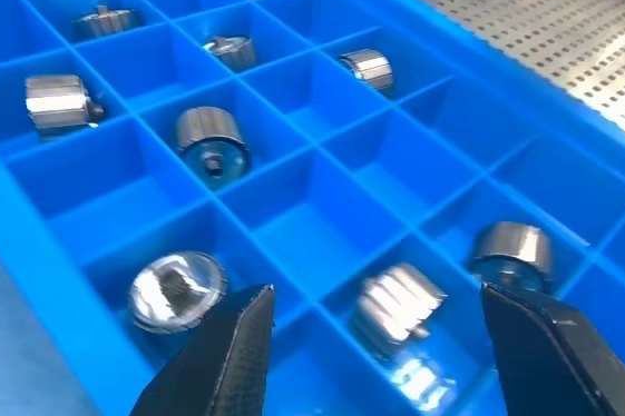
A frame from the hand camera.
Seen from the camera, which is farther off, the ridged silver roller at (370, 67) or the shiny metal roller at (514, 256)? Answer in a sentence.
In terms of distance to the camera, between the ridged silver roller at (370, 67) and the shiny metal roller at (514, 256) the larger belongs to the ridged silver roller.
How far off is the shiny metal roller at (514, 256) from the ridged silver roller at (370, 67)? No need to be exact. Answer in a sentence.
The actual distance between the ridged silver roller at (370, 67) and the shiny metal roller at (514, 256) is close to 0.13 meters.
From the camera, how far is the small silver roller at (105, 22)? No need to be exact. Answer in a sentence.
The range from the camera to the small silver roller at (105, 22) is 0.23 meters.
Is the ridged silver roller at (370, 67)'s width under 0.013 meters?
No.
